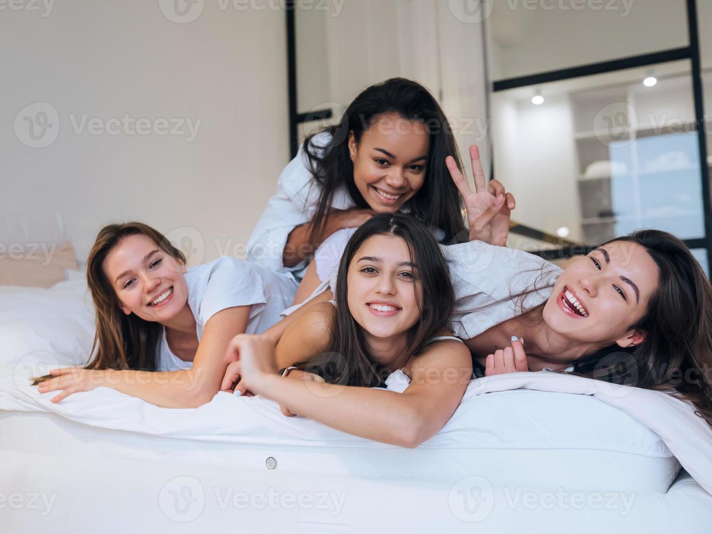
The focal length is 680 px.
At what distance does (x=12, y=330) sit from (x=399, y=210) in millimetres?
1006

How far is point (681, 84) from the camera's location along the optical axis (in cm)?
308

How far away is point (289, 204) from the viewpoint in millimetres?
1969

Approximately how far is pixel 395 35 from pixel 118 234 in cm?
235

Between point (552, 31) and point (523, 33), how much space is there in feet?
0.46

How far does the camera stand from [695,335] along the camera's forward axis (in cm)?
123

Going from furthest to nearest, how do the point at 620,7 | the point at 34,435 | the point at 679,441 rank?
the point at 620,7
the point at 34,435
the point at 679,441

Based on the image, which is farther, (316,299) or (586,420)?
(316,299)

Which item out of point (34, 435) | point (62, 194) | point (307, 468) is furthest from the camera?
point (62, 194)

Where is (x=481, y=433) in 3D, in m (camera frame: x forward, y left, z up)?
(1.08, -0.20, -0.27)

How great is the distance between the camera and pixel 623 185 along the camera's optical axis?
3.36 m

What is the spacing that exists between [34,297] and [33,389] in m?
0.47

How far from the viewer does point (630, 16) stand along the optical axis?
320cm

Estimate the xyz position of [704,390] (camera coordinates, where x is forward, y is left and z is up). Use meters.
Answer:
(1.18, -0.61, -0.22)

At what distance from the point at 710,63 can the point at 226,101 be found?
305 cm

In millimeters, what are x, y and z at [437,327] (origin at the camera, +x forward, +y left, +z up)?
(1306, -158, -116)

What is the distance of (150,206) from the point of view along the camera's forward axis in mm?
2863

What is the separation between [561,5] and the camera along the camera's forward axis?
3.35 metres

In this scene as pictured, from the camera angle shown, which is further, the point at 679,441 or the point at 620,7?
the point at 620,7

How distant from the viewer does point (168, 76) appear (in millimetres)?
3001

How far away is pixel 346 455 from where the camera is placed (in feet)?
3.75

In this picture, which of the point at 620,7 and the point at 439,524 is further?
the point at 620,7

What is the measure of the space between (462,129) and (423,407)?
2.47 m
